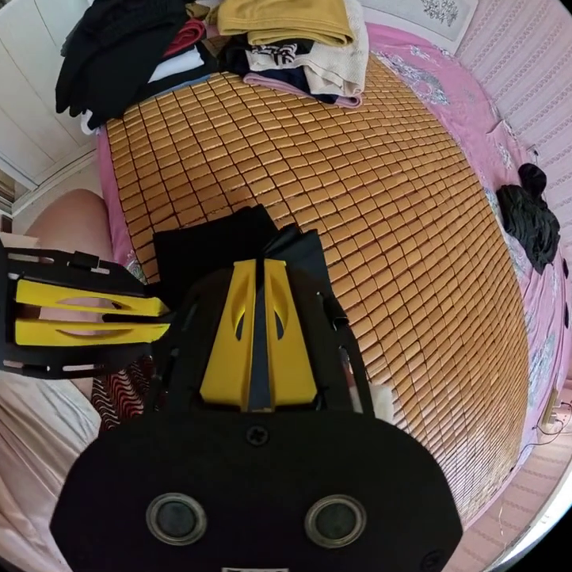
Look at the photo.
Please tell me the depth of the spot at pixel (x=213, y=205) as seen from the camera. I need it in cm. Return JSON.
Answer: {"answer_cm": 30.0}
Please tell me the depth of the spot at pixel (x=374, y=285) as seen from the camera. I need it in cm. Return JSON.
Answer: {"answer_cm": 33.9}
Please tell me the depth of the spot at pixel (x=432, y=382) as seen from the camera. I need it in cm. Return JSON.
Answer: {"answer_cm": 35.4}
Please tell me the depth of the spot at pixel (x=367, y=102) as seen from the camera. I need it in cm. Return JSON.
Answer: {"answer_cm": 39.3}
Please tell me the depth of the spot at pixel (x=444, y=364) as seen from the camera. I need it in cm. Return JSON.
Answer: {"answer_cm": 36.3}
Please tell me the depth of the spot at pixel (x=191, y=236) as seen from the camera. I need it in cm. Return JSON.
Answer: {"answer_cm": 28.6}
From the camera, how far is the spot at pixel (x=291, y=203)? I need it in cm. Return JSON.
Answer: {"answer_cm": 32.3}
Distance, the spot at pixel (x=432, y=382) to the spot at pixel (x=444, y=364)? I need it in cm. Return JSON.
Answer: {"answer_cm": 4.1}
